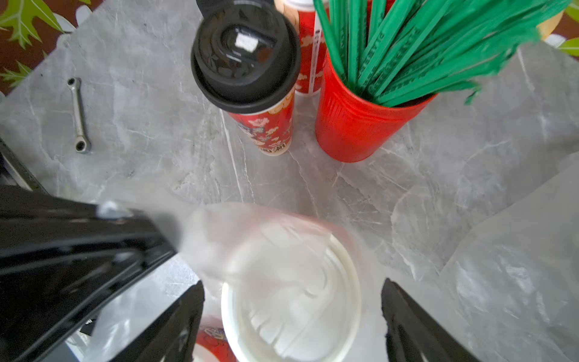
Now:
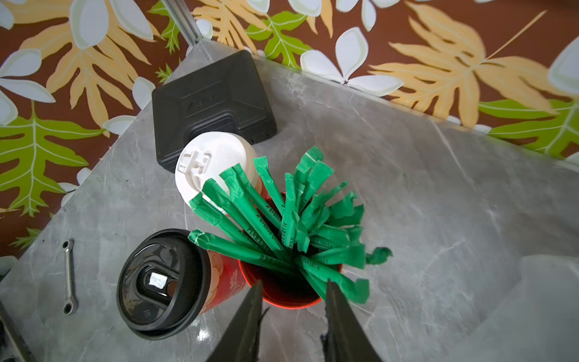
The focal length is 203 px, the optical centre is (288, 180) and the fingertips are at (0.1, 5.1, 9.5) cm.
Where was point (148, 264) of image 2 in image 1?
[234, 24]
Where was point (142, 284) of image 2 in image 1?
[227, 41]
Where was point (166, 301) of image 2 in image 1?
[256, 64]
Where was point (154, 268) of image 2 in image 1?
[241, 30]
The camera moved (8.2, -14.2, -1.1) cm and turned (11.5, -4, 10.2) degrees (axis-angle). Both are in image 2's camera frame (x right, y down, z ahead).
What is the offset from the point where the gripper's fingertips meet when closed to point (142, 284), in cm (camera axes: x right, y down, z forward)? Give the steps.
Same point in image 1: (227, 41)
Lens distortion: small, but non-square pixels can throw off triangulation
Depth by eye ≈ 18.3 cm
Right of the camera ≈ -13.1 cm
Down from the camera ≈ 8.7 cm
From the fingertips = (right, down, depth) - fingertips = (-13.1, 8.7, 18.3) - (0.1, 5.1, 9.5) = (-13.2, 3.6, 8.8) cm
Between the fingers? no
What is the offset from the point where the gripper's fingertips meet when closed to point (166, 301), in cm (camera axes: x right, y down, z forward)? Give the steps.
Same point in image 1: (256, 64)
Lens distortion: small, but non-square pixels can throw off triangulation
Depth by eye ≈ 17.5 cm
Right of the camera ≈ -10.5 cm
Down from the camera ≈ 9.7 cm
From the fingertips = (right, down, depth) - fingertips = (-10.5, 9.7, 17.5) - (0.1, 5.1, 9.5) = (-10.6, 4.6, 8.0) cm
Between the fingers? no
